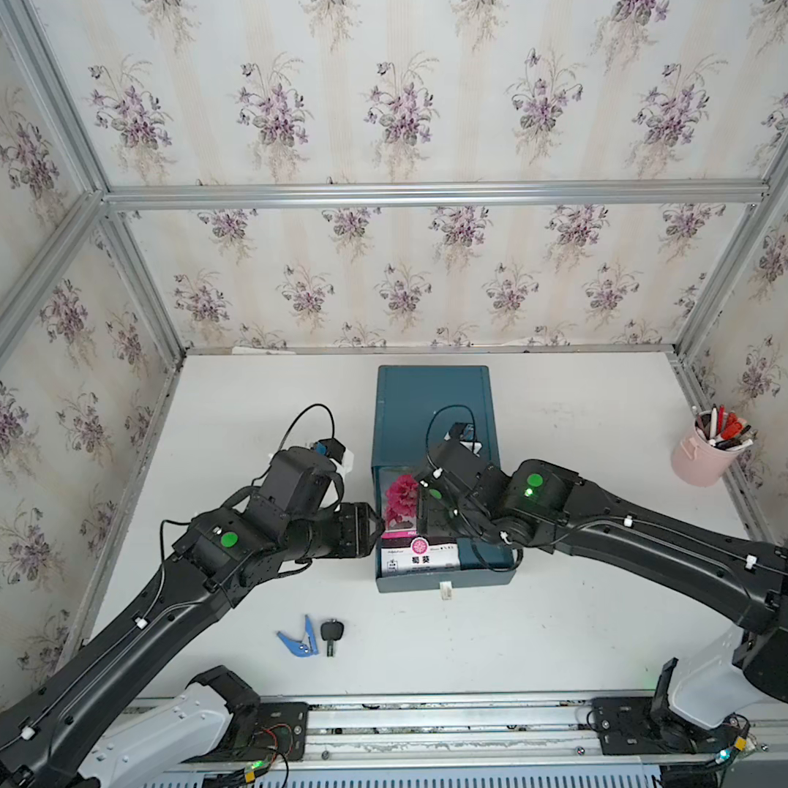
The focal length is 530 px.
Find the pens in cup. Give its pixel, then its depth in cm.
(723, 431), 96.5 cm
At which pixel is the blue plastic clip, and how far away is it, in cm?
(307, 647), 80.1 cm
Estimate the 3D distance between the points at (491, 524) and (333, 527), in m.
0.200
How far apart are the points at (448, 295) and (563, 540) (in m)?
0.757
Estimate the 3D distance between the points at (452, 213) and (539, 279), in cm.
25.0
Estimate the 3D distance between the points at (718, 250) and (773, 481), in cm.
46.3
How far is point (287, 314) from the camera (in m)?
1.183
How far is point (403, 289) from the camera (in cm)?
115.1
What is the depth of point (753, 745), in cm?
71.5
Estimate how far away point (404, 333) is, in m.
1.232
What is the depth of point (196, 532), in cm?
50.3
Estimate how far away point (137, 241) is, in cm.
103.4
